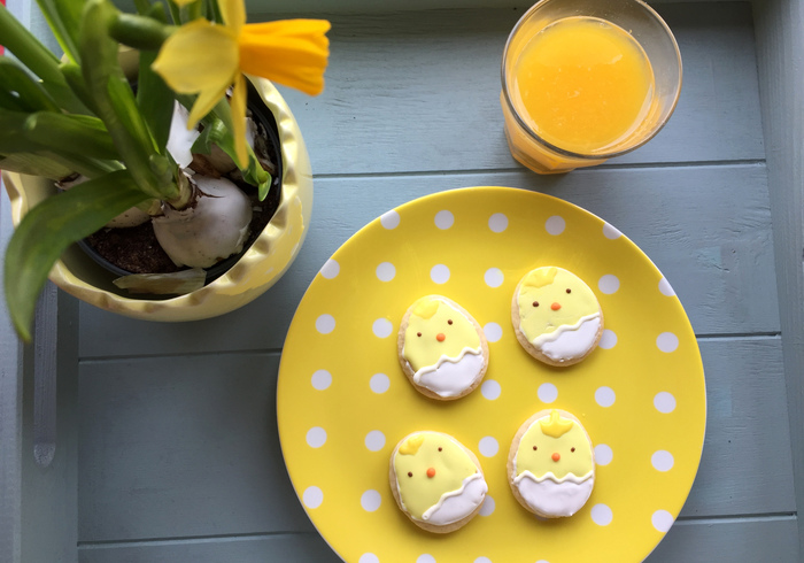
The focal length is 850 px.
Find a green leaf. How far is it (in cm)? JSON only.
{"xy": [59, 237], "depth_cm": 29.1}
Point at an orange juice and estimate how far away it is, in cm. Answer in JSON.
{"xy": [582, 84], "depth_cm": 42.9}
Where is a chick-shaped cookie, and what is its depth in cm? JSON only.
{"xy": [551, 464], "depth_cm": 42.5}
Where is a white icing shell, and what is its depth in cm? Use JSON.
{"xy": [555, 493], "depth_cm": 42.4}
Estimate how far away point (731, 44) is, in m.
0.479
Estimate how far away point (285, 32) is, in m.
0.257
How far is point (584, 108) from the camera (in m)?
0.430
